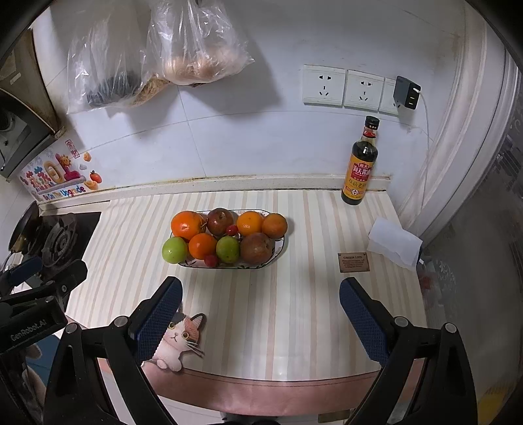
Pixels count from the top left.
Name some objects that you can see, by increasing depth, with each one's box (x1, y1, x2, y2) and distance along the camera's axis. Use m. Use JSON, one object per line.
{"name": "black charger adapter", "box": [393, 76, 421, 110], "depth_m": 0.254}
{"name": "white wall socket", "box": [344, 70, 384, 111], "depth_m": 0.314}
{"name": "white wall socket", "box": [302, 65, 346, 106], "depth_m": 0.322}
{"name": "white wall socket", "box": [379, 78, 401, 116], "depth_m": 0.327}
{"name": "soy sauce bottle", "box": [341, 116, 380, 205], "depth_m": 0.386}
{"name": "green apple", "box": [162, 237, 188, 264], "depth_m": 0.388}
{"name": "small red fruit", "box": [204, 254, 219, 268], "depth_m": 0.394}
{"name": "green apple", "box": [216, 236, 240, 264], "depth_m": 0.401}
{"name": "orange fruit", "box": [189, 233, 217, 260], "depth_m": 0.404}
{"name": "orange fruit", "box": [262, 213, 288, 239], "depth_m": 0.409}
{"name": "white paper towel", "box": [367, 217, 422, 271], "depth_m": 0.413}
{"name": "orange fruit", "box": [171, 211, 205, 242], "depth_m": 0.419}
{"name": "white oval plate", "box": [179, 209, 285, 269], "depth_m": 0.429}
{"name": "small red fruit", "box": [226, 225, 238, 237], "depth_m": 0.433}
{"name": "orange fruit", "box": [236, 211, 263, 236], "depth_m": 0.433}
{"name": "small red fruit", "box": [90, 170, 102, 184], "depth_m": 0.534}

